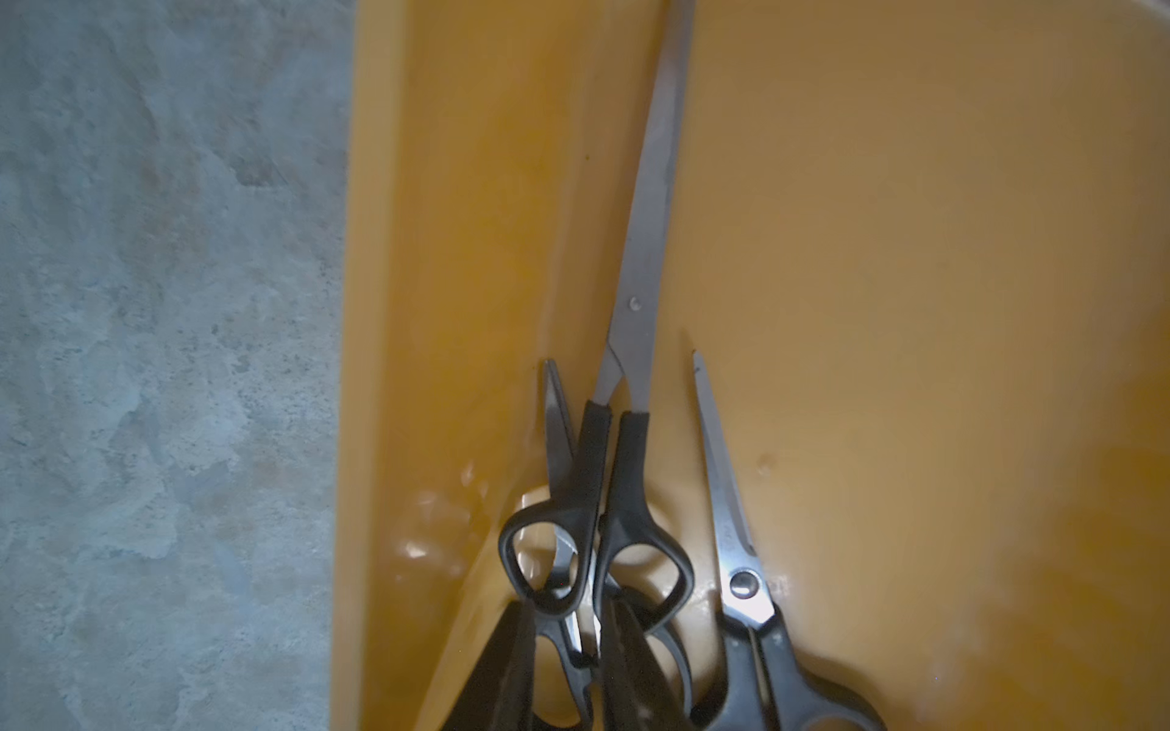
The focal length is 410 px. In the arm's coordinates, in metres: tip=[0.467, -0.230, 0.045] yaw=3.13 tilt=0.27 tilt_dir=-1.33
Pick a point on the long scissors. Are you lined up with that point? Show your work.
Long scissors: at (810, 699)
Where the gripper would land: (576, 567)
Error right in the image ≈ 0.065 m
Error up in the image ≈ -0.034 m
Image right, in the arm's axes = (cos(yaw), sin(yaw)) = (cos(3.13), sin(3.13)) = (-1.000, 0.012)
Image up, in the arm's axes = (-sin(yaw), cos(yaw)) = (-0.012, -1.000)
Move = error right × image right + error up × image up = 0.065 × (-1.000, 0.012) + (-0.034) × (-0.012, -1.000) = (-0.065, 0.035) m
New position = tip + move = (0.467, -0.230) + (-0.065, 0.035) = (0.402, -0.195) m
Distance to move = √((-0.065)² + 0.035²) = 0.074 m
Lined up (within 0.02 m)? 0.074 ≥ 0.02, so no
